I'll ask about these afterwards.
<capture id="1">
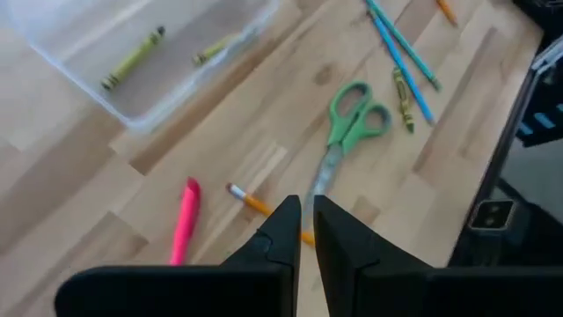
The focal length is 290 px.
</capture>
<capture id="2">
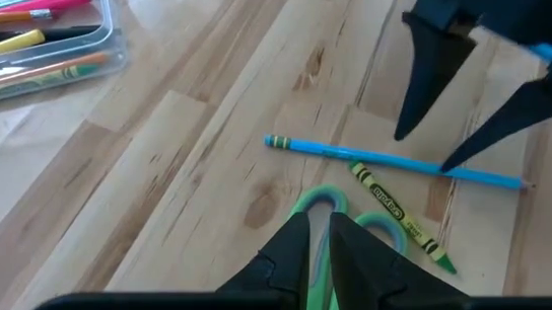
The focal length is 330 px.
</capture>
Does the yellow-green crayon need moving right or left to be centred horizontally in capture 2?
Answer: left
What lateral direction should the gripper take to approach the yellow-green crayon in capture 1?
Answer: left
